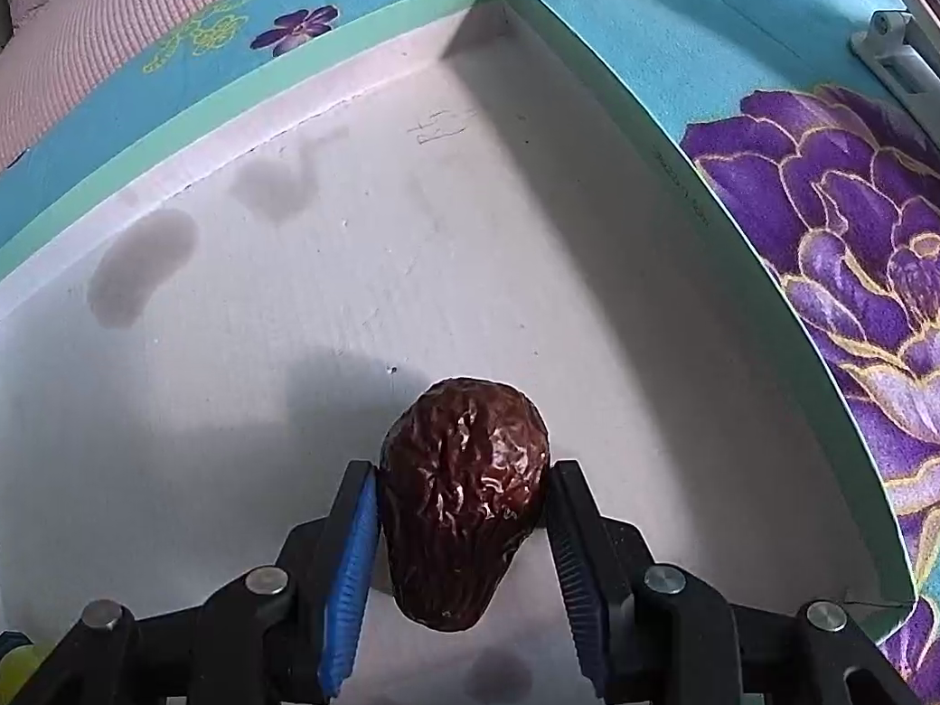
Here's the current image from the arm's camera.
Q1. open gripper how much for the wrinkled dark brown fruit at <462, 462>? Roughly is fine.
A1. 3 cm

